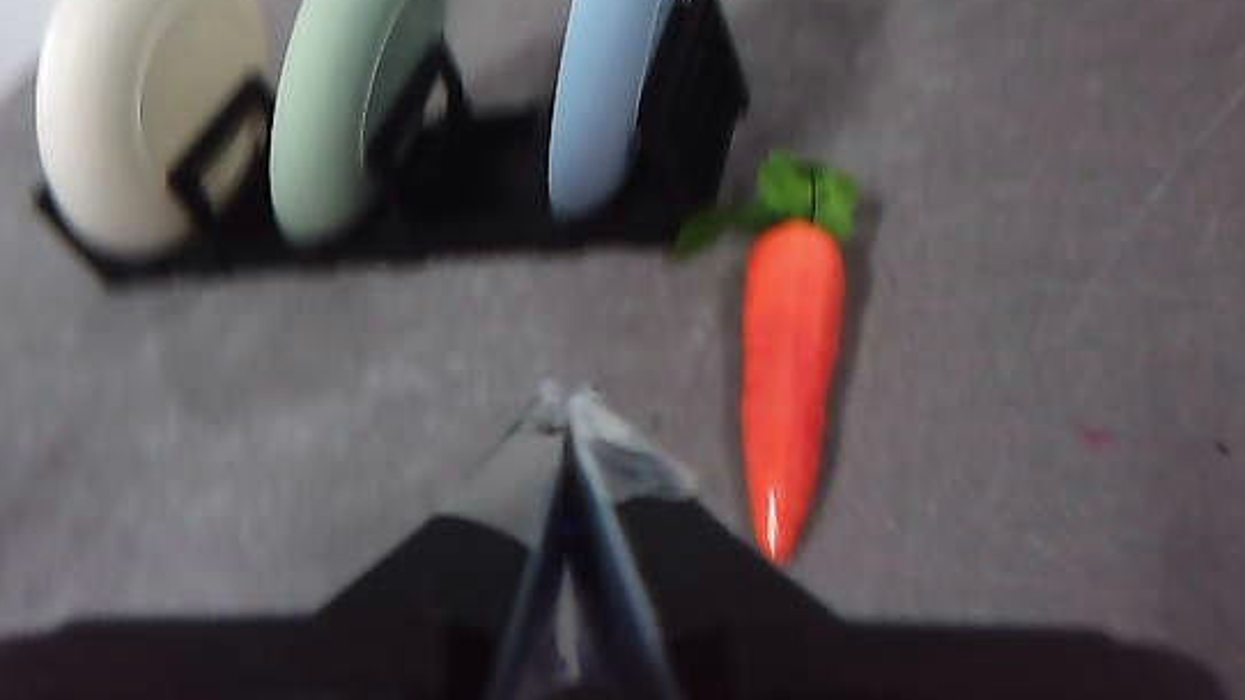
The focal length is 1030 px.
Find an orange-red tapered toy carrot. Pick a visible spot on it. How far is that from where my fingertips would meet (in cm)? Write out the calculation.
Where the fingertips would meet: at (568, 419), depth: about 13.4 cm
Orange-red tapered toy carrot: at (793, 274), depth: about 40.8 cm
Forward = object depth - fingertip depth = 40.8 - 13.4 = 27.4 cm
Right of the fingertips: about 8.8 cm
Down from the fingertips: about -0.4 cm
Straight-line distance = sqrt(forward^2 + right^2 + down^2) = sqrt(27.4^2 + 8.8^2 + (-0.4)^2) = 28.8 cm
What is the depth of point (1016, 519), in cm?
34.3
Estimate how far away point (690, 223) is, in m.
0.461
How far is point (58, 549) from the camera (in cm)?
49.0
